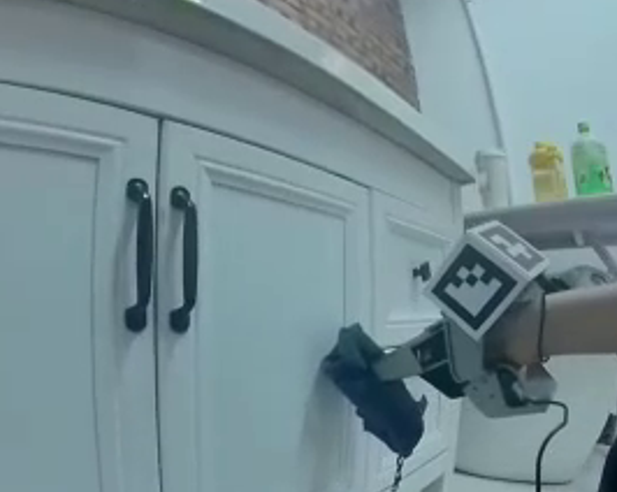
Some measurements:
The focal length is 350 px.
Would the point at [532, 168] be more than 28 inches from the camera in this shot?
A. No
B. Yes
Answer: B
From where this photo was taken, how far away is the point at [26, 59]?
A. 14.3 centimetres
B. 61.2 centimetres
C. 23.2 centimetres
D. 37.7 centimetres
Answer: C
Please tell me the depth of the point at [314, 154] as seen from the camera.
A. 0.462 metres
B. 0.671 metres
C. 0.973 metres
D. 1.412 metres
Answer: A
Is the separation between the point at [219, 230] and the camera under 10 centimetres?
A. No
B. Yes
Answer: A
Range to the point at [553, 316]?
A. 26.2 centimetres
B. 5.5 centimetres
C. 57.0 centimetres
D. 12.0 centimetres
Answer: A
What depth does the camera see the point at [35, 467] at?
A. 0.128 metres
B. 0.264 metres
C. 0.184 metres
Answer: C
